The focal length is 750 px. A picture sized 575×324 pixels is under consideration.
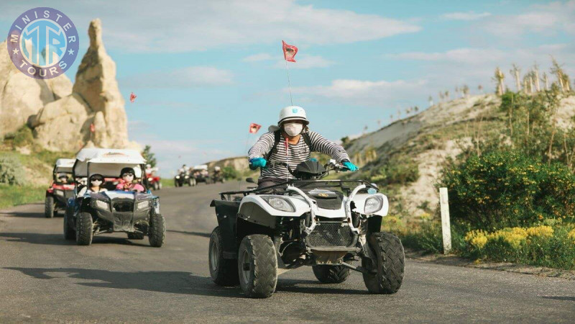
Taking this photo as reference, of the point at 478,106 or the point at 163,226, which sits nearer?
the point at 163,226

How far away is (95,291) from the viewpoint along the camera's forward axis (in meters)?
9.50

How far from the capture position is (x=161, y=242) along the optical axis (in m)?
17.8

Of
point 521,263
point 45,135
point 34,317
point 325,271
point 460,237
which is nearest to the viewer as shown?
point 34,317

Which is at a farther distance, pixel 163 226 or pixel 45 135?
pixel 45 135

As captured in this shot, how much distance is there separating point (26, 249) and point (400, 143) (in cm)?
3632

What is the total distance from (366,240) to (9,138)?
66138mm

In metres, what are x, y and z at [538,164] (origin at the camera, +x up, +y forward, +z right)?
(-0.06, 16.69, 5.55)

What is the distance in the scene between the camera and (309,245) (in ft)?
27.9

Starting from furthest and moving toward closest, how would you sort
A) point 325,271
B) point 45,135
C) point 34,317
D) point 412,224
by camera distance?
point 45,135 → point 412,224 → point 325,271 → point 34,317

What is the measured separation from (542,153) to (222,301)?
14959 mm

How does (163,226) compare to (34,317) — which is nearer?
(34,317)

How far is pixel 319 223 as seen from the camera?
8.53m

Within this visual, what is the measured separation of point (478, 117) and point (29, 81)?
51658mm

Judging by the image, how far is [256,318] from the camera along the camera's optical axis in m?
7.37

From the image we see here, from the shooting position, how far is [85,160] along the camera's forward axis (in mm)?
20828

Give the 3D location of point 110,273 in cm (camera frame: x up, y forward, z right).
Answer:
(-176, 1193, -280)

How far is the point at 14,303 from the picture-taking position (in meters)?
8.55

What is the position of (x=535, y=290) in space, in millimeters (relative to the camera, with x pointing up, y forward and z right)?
(-1624, 9555, 3144)

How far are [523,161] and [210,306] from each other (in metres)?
10.5

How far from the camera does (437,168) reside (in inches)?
1405

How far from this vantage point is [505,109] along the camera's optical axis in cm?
3631

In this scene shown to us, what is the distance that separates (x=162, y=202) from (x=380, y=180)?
1225 centimetres
